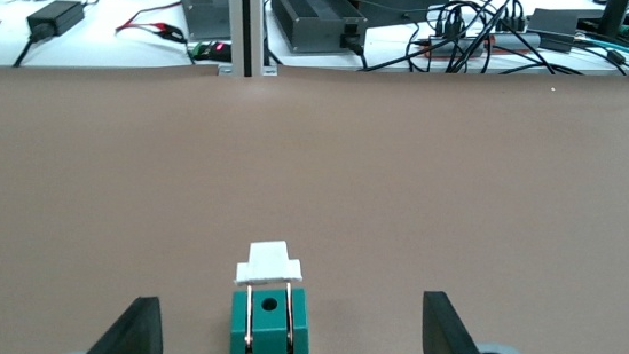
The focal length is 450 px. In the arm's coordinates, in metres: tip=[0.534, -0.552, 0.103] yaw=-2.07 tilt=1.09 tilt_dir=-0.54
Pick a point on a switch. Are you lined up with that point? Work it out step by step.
Switch: pixel (272, 349)
Where the gripper would land if lowered straight down: below the picture
Error right in the picture ≈ -0.010 m
Error up in the picture ≈ 0.027 m
Picture right, in the arm's axes = (cos(yaw), sin(yaw)) = (cos(-2.07), sin(-2.07)) = (-0.479, -0.878)
Picture up, in the arm's axes = (-sin(yaw), cos(yaw)) = (0.878, -0.479)
Move = error right × picture right + error up × picture up = -0.010 × (-0.479, -0.878) + 0.027 × (0.878, -0.479) = (0.028, -0.004) m
Target = tip + move = (0.534, -0.552) + (0.028, -0.004) = (0.562, -0.556) m
Distance to move = √(0.028² + (-0.004)²) = 0.028 m
Lined up (within 0.02 m)? 0.028 ≥ 0.02, so no
